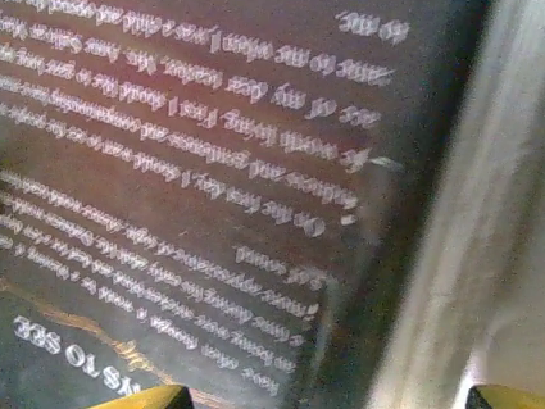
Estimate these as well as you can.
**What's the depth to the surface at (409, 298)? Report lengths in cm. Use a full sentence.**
The range from the camera to the surface at (409, 298) is 9.8 cm.

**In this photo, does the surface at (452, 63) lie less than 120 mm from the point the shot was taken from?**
Yep

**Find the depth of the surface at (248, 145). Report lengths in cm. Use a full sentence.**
From the lens, the surface at (248, 145) is about 9.9 cm away.

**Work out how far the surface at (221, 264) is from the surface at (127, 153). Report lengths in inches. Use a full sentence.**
The vector from the surface at (221, 264) to the surface at (127, 153) has a length of 1.3 in.

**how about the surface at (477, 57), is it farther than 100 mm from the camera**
Nope

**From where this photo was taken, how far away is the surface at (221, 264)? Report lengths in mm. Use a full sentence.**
In this image, the depth of the surface at (221, 264) is roughly 110 mm.

